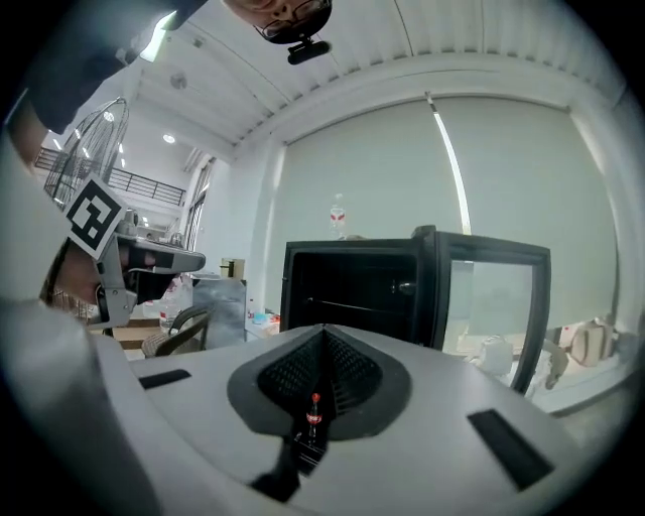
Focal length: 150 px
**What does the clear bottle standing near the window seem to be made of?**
Clear plastic

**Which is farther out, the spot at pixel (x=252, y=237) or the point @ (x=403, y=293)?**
Of the spot at pixel (x=252, y=237) and the point @ (x=403, y=293), the more distant from the viewpoint is the spot at pixel (x=252, y=237).

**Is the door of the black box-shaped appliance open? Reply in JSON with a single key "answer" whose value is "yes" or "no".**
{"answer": "yes"}

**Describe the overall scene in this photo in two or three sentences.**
A fisheye view shows a bright white indoor space with large covered windows and a black box-shaped appliance standing with its door open. A gripper body fills the foreground, and a person wearing glasses leans in at the top. At the left is another gripper-like device with a black-and-white square marker, in front of a background with chairs and a railing.

